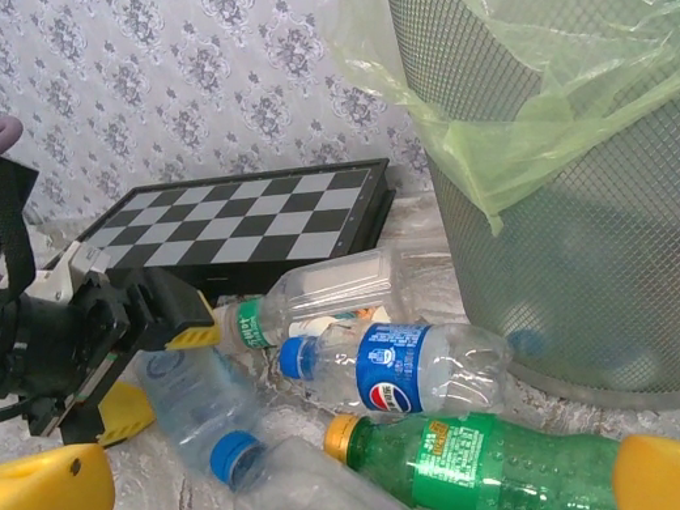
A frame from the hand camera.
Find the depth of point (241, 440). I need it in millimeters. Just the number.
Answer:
300
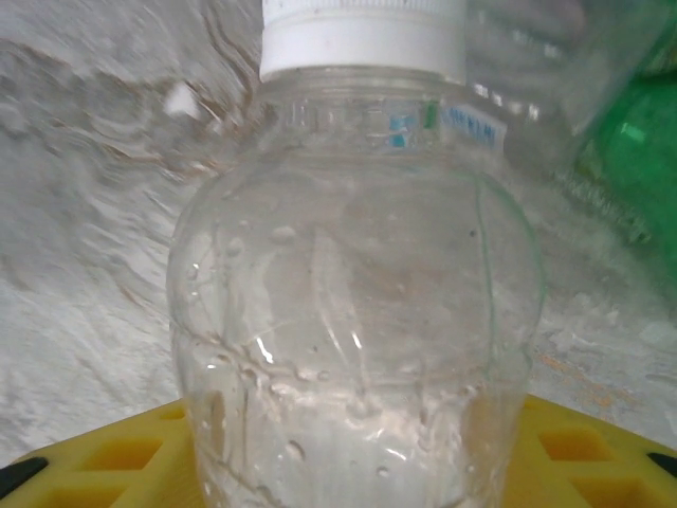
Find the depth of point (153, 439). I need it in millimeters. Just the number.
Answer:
70
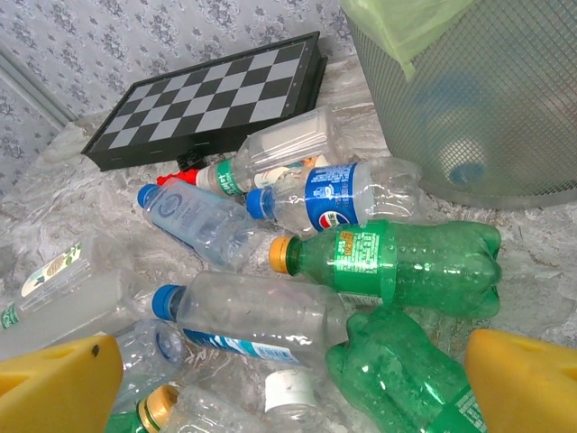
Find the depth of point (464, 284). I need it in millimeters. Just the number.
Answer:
204
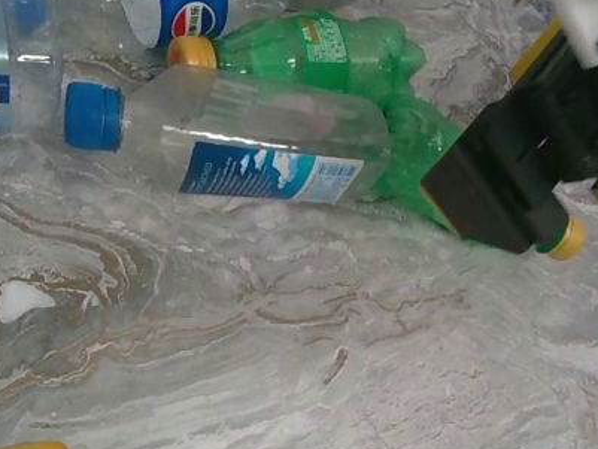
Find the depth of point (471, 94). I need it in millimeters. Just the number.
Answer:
484
